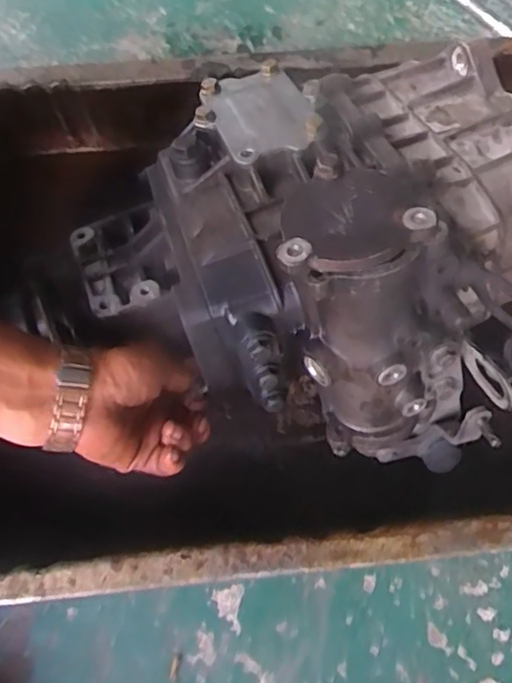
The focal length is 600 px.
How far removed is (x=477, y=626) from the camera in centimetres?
50.7

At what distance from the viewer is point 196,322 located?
39.3cm

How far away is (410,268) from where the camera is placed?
1.089 feet

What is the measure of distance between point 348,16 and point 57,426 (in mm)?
591

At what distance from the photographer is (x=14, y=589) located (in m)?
0.418

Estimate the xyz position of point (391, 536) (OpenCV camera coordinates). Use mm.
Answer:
(93, 130, 427)

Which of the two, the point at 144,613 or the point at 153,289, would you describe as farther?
the point at 144,613

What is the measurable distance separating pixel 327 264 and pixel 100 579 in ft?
0.865

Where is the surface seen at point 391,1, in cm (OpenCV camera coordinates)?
(16.7, -41.8, 68.2)

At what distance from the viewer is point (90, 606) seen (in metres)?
0.516

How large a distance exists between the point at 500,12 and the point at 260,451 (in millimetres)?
582

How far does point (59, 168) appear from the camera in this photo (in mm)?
614

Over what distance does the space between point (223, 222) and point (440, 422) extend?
0.241m

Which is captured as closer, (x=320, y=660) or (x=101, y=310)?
(x=101, y=310)

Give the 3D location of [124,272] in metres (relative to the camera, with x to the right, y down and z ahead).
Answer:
(-0.099, -0.053, 0.444)

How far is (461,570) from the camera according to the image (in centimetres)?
51.8

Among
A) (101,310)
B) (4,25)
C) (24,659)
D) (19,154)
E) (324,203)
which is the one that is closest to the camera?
(324,203)

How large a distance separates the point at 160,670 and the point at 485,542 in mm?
269

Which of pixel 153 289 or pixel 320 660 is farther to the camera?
pixel 320 660

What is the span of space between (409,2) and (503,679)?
694mm

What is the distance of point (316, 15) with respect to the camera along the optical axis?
68.2cm

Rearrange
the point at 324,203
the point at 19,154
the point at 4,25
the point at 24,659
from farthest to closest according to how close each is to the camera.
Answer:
the point at 4,25 > the point at 19,154 > the point at 24,659 > the point at 324,203

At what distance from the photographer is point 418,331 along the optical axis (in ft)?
1.194
